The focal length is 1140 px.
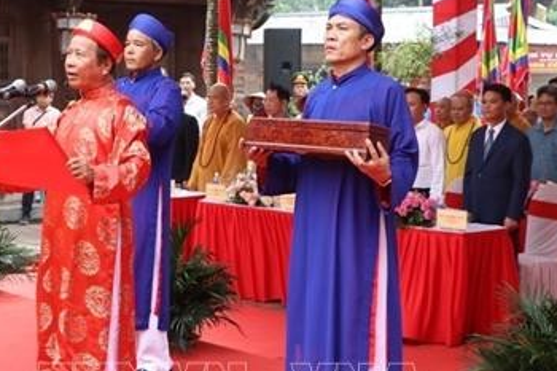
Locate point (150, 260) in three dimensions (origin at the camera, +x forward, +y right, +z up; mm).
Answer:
(5043, -567, -331)

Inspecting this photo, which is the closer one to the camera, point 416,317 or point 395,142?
point 395,142

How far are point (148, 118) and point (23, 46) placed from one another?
39.9 feet

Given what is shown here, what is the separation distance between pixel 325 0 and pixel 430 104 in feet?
134

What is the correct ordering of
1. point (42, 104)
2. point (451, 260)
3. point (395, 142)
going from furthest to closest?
point (42, 104), point (451, 260), point (395, 142)

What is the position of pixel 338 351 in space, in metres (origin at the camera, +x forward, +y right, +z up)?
(4.05, 0.21, -0.58)

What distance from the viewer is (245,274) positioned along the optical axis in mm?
7566

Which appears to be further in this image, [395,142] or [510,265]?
[510,265]

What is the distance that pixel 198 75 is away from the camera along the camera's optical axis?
18.4 metres

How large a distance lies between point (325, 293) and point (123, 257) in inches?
29.3

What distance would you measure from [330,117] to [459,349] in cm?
243

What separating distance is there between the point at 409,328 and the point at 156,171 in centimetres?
200

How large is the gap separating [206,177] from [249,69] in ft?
57.4

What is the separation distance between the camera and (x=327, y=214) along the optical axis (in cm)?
406

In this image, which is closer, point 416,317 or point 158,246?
point 158,246

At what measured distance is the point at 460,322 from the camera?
20.2ft

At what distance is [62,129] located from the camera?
4154 mm

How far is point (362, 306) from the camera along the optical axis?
4.03 meters

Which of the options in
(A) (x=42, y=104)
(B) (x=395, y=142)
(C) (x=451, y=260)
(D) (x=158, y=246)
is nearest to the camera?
(B) (x=395, y=142)

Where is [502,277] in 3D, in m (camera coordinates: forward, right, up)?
(6.43, 1.24, -0.51)

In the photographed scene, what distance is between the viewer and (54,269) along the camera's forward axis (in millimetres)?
4080

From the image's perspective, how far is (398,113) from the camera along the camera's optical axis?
13.1 feet

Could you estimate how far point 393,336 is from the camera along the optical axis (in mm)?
4095
